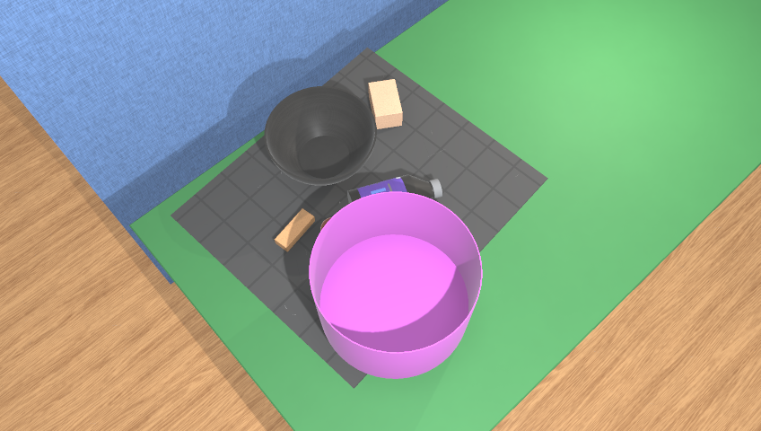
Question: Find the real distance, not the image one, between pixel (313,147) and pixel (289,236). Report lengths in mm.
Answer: 174

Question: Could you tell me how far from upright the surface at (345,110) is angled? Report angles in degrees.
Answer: 30

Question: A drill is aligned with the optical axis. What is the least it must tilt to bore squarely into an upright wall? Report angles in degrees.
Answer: 64

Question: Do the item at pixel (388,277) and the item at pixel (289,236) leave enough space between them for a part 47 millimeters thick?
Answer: yes

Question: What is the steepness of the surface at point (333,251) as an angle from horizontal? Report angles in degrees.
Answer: 89

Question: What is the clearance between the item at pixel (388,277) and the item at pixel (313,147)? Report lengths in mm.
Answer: 79

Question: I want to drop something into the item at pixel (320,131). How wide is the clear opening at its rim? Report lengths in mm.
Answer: 172

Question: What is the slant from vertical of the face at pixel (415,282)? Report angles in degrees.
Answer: 90

